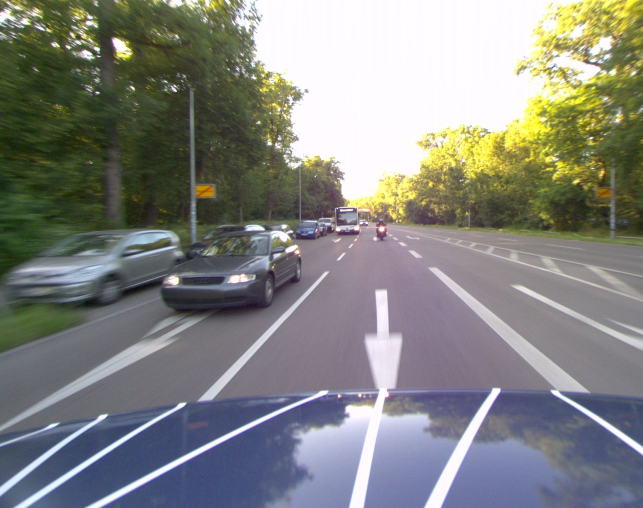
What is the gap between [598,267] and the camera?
349 inches

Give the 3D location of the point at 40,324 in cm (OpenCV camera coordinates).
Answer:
(-433, 105, 645)

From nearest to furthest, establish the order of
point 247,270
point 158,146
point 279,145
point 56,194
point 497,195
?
point 247,270 < point 56,194 < point 158,146 < point 497,195 < point 279,145

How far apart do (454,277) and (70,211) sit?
1471 cm

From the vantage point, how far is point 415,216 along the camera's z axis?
2828 inches

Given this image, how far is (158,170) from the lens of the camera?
19.5 m

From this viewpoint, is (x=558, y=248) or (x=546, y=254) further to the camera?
(x=558, y=248)

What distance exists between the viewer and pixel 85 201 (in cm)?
1754

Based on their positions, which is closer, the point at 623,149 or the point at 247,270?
the point at 247,270

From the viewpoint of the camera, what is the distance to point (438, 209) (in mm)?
58602

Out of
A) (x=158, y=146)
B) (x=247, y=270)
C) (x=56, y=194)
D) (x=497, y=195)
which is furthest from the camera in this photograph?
(x=497, y=195)

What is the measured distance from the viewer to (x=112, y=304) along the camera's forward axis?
25.6 ft

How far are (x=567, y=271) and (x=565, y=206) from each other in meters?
20.5

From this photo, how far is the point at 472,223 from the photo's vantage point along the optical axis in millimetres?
46575

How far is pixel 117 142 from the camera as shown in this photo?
16.9 metres

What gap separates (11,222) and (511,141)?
48.6 metres

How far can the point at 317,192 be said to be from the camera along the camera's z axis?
57935 mm

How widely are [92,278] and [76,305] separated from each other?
54 centimetres

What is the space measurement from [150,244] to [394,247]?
13477 mm

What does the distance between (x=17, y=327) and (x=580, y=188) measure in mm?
32437

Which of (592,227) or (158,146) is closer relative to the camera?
(158,146)

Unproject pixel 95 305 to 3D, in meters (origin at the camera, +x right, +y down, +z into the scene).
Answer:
(-4.09, 0.92, 7.39)

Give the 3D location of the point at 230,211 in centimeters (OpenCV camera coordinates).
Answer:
(-765, -393, 3167)
